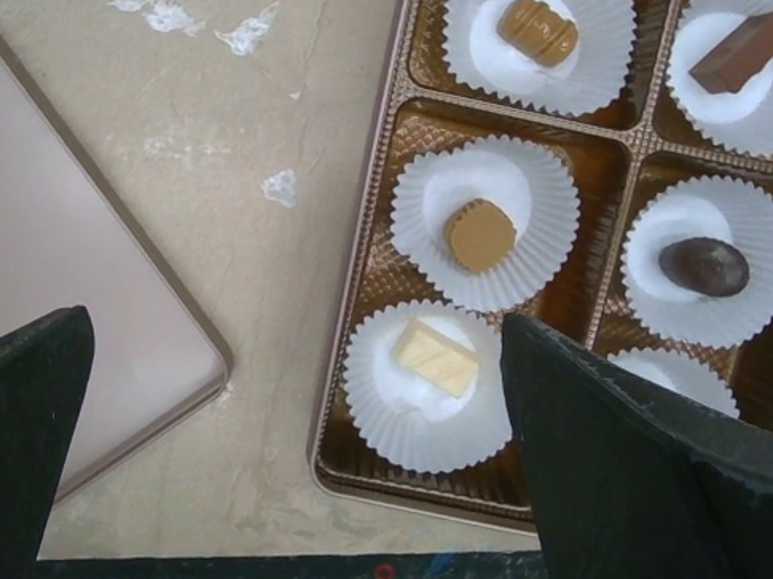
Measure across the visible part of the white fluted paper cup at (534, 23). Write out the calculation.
Actual size ≈ 7.7 cm
Edges: (447, 1), (633, 48)
Apparent size = √((633 - 447)² + (48 - 1)²) = 192 px
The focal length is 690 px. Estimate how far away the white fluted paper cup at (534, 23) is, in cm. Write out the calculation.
Distance = focal length · actual size / apparent size = 690 · 7.7 / 192 = 27.7 cm
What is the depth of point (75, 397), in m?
0.138
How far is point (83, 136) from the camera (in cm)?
31.3
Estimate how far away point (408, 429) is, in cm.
30.2
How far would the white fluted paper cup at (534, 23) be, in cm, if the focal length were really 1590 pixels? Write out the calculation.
Distance = focal length · actual size / apparent size = 1590 · 7.7 / 192 = 63.8 cm
